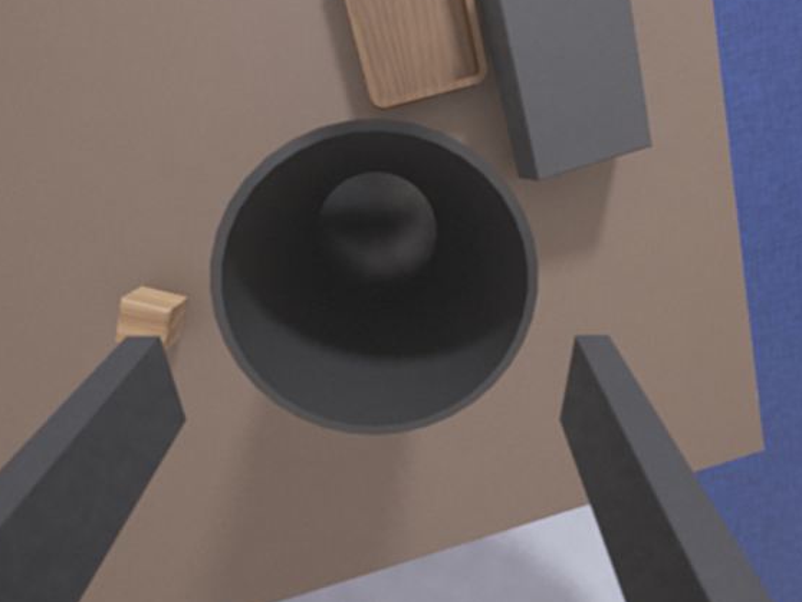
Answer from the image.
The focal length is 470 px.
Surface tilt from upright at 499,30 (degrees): 2°
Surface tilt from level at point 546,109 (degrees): 0°
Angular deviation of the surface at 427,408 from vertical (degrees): 9°
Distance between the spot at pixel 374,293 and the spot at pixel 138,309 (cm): 10.7 centimetres
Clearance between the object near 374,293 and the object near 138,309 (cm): 6.4 centimetres
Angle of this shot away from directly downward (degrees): 17°
